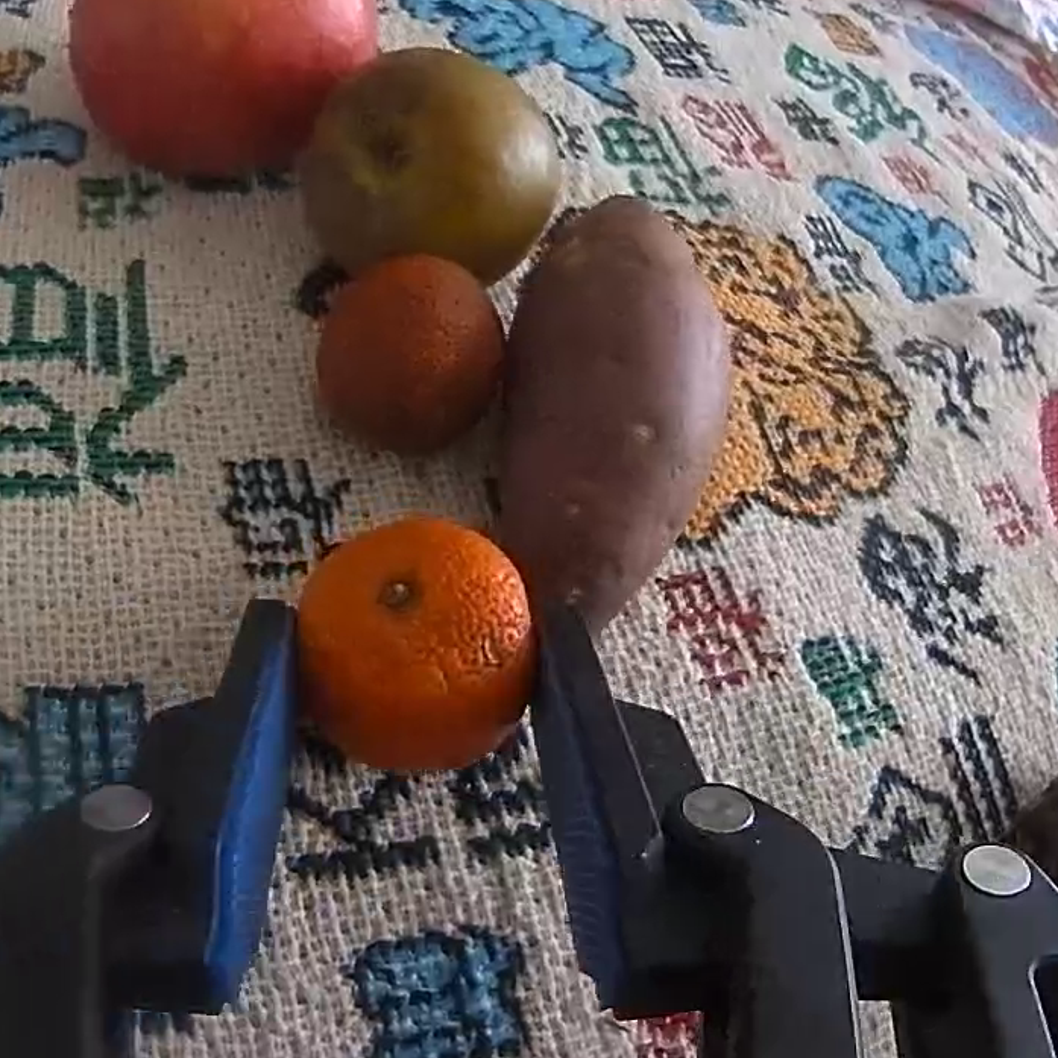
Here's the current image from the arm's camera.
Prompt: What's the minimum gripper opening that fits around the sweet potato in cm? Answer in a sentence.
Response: The real width of the sweet potato is roughly 3.4cm.

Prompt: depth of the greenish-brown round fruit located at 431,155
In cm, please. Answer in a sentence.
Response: The image puts the greenish-brown round fruit located at 431,155 at a depth of 15.5cm.

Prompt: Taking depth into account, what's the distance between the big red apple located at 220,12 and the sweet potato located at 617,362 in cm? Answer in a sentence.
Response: The direct distance between the big red apple located at 220,12 and the sweet potato located at 617,362 works out to 9.5cm.

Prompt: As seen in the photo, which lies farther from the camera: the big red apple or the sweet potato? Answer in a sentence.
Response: Of the big red apple and the sweet potato, the more remote from the camera is the big red apple.

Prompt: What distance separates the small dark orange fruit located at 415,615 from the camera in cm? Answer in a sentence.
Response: The distance from the camera to the small dark orange fruit located at 415,615 comes out to 11.0cm.

